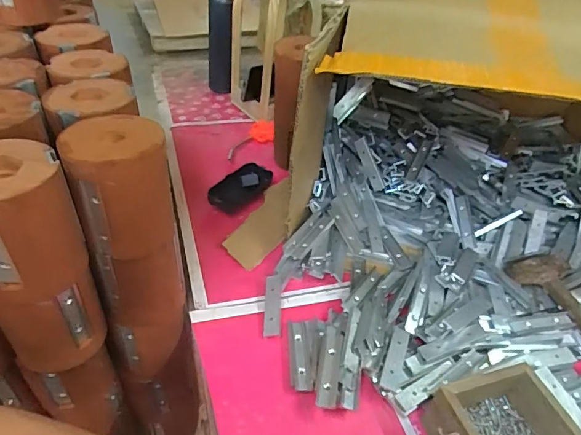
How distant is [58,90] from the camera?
39.3 cm

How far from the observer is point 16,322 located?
0.347m

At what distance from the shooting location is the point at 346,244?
584 millimetres

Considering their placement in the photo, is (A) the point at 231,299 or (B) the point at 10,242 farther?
(A) the point at 231,299

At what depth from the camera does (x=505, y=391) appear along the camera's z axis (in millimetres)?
426

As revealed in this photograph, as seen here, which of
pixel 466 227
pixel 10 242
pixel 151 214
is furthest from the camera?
pixel 466 227

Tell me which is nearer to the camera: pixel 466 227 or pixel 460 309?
pixel 460 309

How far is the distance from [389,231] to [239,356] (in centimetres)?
28.3

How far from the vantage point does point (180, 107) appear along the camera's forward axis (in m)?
0.848

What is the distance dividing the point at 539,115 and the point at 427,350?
0.517 metres

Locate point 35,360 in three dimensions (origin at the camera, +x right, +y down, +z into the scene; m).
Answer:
(-0.226, 0.127, 0.381)

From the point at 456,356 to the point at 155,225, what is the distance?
1.117ft

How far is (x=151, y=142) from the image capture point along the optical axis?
331 millimetres

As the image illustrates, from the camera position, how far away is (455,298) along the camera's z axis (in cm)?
51.8

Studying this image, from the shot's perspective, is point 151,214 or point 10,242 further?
point 151,214

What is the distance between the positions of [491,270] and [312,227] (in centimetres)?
24.0

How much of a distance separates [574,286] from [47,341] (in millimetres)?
601

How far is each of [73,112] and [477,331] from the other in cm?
45.6

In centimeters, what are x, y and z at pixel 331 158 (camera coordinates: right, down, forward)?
(6.1, -8.8, 63.8)

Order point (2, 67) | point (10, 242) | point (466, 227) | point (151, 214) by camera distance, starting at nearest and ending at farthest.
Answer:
1. point (10, 242)
2. point (151, 214)
3. point (2, 67)
4. point (466, 227)

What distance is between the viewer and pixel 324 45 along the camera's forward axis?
40.6 cm

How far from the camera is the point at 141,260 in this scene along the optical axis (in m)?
0.376

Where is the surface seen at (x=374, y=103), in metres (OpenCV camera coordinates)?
(0.130, -0.176, 0.663)
